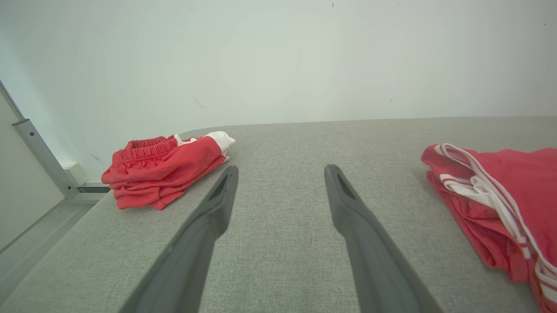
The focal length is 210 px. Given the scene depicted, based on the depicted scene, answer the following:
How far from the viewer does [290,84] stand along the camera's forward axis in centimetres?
61.4

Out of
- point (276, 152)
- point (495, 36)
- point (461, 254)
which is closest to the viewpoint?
point (461, 254)

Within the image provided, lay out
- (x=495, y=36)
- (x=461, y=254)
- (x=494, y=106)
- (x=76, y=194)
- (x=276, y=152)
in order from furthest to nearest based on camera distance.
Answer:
(x=76, y=194) → (x=494, y=106) → (x=495, y=36) → (x=276, y=152) → (x=461, y=254)

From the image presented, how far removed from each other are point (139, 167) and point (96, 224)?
101 millimetres

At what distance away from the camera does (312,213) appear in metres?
0.248

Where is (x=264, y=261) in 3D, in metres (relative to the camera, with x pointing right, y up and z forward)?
(-0.014, -0.096, 0.210)

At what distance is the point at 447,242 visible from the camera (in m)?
0.206

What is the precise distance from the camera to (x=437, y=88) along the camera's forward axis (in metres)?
0.596

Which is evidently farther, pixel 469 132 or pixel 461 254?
pixel 469 132

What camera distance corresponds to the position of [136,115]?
2.279 ft

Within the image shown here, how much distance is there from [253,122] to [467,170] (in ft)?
1.821

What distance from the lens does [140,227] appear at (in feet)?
0.858

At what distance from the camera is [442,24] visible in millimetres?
517

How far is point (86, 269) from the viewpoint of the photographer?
0.723ft

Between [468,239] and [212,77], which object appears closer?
[468,239]

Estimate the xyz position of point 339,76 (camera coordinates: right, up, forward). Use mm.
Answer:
(172, 255, 596)

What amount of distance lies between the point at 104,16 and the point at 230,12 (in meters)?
0.362

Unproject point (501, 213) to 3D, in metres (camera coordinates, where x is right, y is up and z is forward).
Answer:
(0.214, -0.045, 0.192)

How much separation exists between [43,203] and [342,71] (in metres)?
1.087

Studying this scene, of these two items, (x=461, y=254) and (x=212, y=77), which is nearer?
(x=461, y=254)

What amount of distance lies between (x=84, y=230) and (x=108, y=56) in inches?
23.22

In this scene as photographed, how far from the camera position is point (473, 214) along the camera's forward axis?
0.211m

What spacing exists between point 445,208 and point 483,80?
0.599 m
